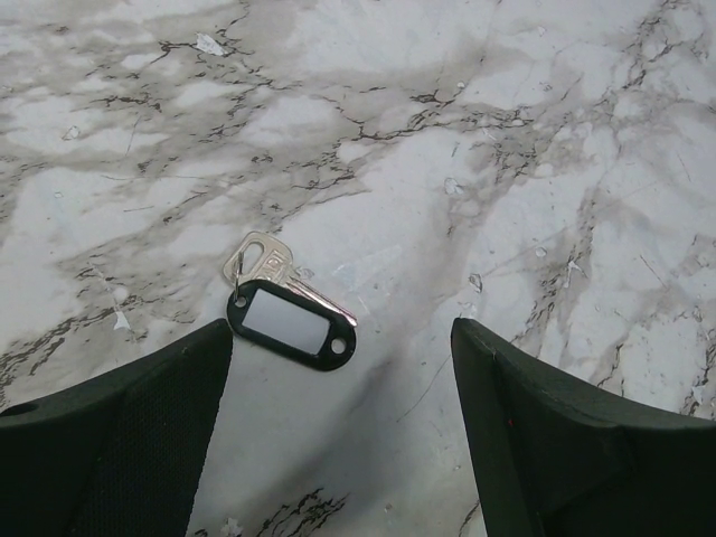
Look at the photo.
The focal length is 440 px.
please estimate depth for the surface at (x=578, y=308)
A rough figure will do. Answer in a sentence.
The camera's distance to the surface at (x=578, y=308) comes out to 208 millimetres.
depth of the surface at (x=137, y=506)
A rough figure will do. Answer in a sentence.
Measured from the camera, the surface at (x=137, y=506) is 85 millimetres away.
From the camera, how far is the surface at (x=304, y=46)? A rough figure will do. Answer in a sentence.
From the viewpoint of this photo, the surface at (x=304, y=46) is 198 millimetres away.
